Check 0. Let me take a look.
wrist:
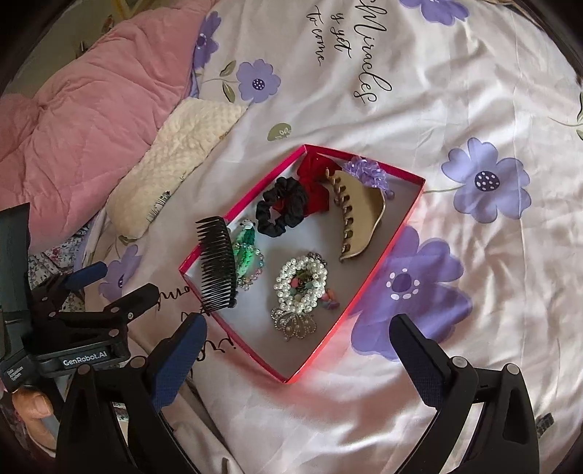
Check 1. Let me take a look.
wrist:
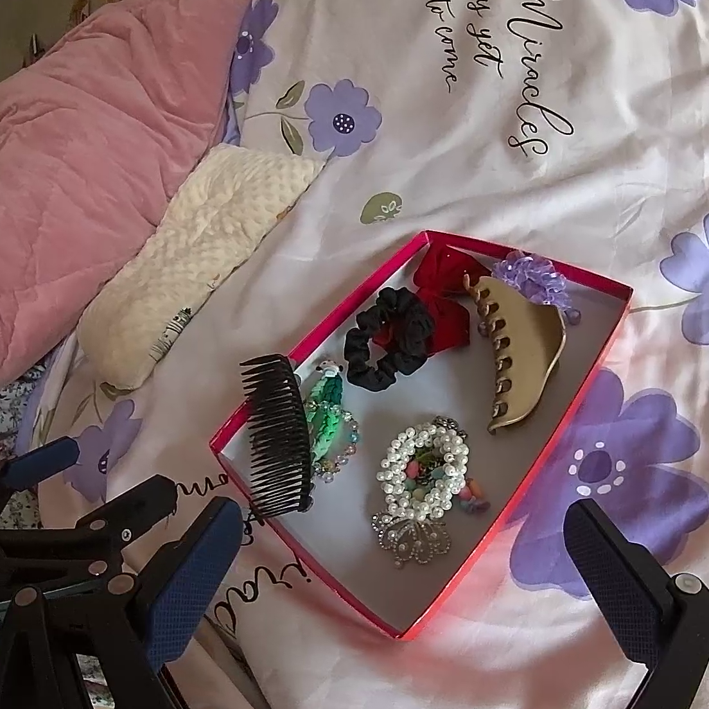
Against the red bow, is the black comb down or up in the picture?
Down.
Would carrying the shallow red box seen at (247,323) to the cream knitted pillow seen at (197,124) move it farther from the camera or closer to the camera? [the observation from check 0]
Farther.
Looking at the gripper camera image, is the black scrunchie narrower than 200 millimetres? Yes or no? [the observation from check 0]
Yes.
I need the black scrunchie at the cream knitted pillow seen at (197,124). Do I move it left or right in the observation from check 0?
Left.
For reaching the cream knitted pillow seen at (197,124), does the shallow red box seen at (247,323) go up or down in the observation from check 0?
Up.
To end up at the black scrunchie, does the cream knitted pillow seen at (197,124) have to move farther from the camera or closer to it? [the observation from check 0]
Closer.
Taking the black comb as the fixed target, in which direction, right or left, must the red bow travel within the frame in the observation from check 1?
Left.
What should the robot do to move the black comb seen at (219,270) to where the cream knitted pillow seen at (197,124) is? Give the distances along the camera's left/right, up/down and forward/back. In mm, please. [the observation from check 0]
Left 170 millimetres, up 361 millimetres, forward 227 millimetres.
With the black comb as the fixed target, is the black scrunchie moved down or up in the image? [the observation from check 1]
Down.
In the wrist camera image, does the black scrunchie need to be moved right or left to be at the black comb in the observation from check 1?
Left.
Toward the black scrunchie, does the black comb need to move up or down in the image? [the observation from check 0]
Up.
